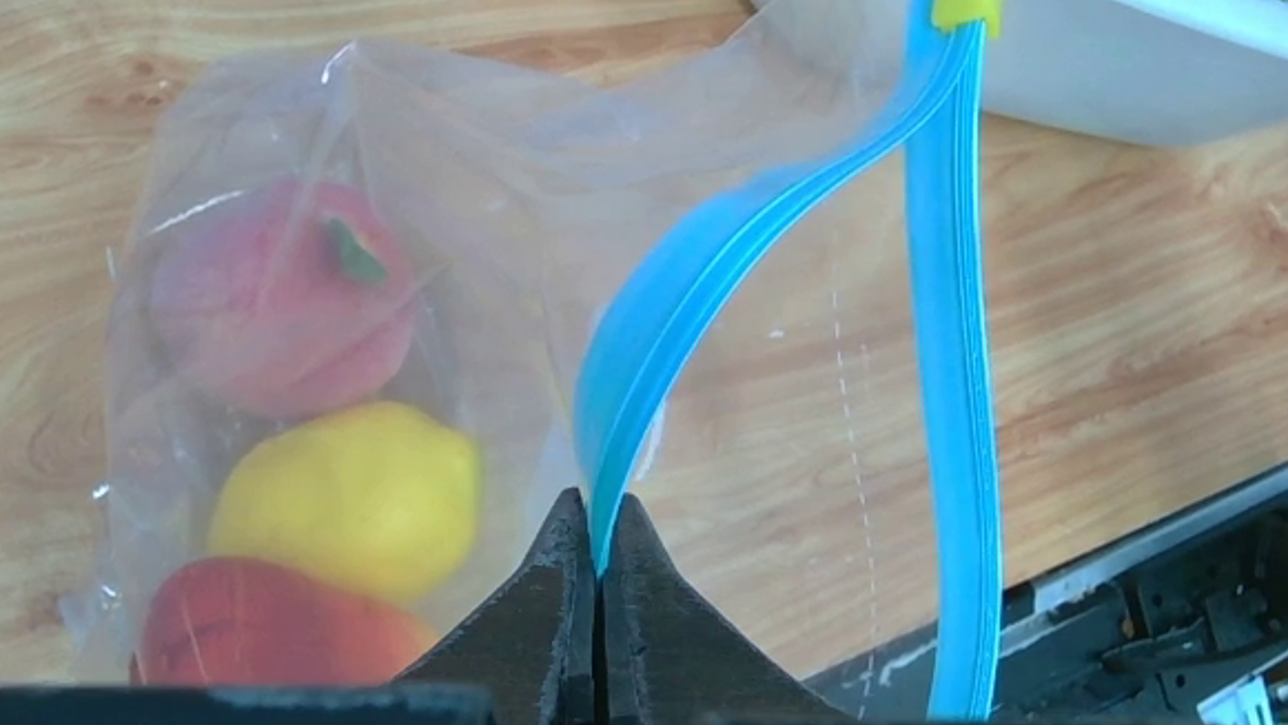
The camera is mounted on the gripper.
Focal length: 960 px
To grasp the yellow lemon, what opening width is needed in cm? Just the number.
Answer: 7.4
Which is farther out, the bag or the yellow lemon?
Answer: bag
If I drew a straight line from the yellow lemon at (x=346, y=504) to the bag at (x=437, y=220), how long would it be in cm? Just the number.
Answer: 11.4
